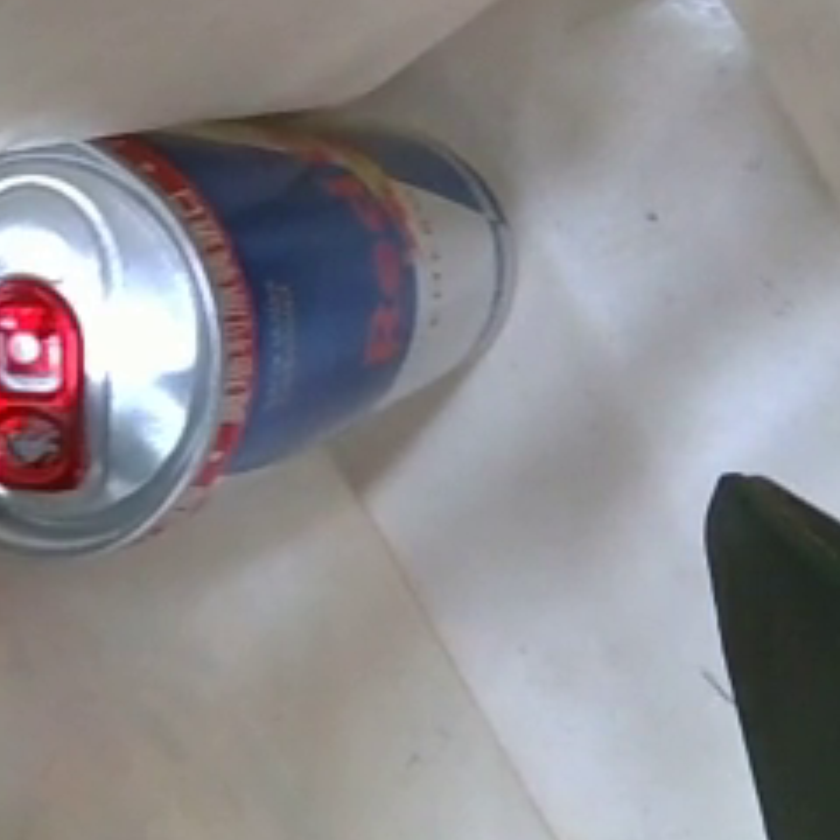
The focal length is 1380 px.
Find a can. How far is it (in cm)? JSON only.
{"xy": [96, 330], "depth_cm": 15.7}
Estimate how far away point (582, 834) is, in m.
0.282
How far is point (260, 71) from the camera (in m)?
0.159
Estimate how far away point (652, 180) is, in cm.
25.7
